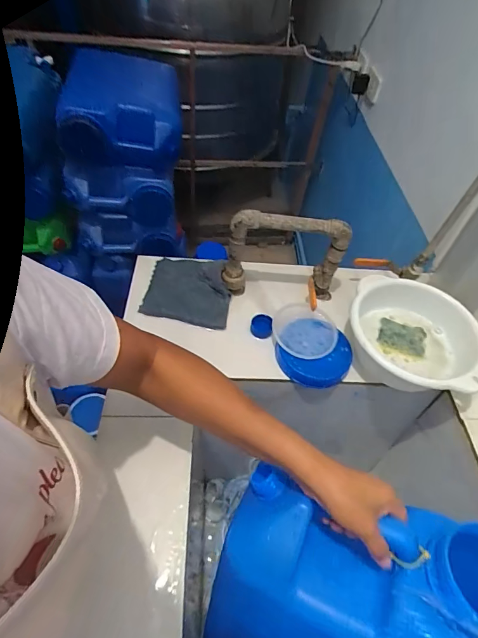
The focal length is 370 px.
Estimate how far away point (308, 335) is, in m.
0.61
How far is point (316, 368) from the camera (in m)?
0.60
